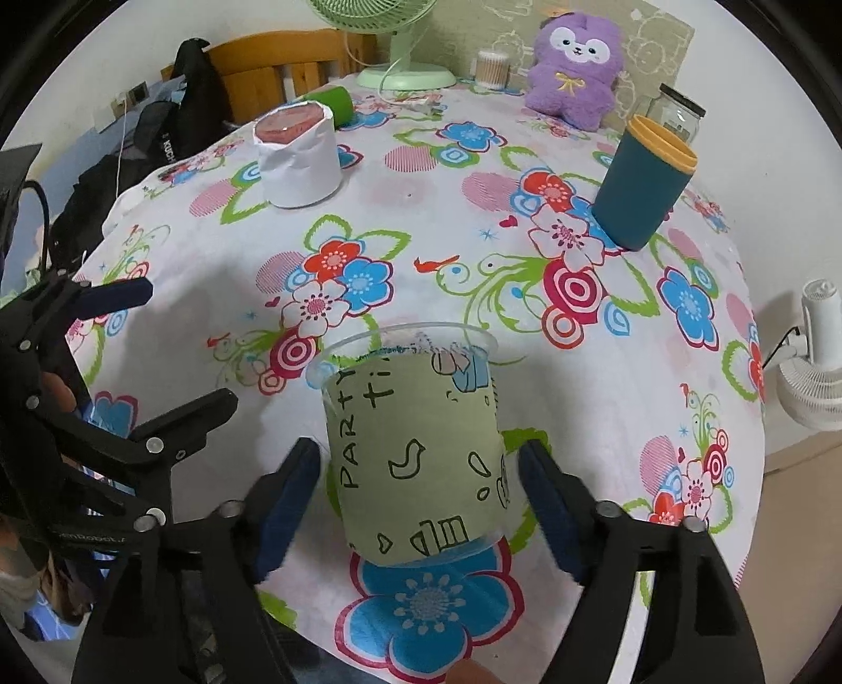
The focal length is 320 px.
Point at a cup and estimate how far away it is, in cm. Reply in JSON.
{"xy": [408, 395], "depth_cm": 9.2}
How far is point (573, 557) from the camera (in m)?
0.064
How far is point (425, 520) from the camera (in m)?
0.083
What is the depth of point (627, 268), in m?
0.214
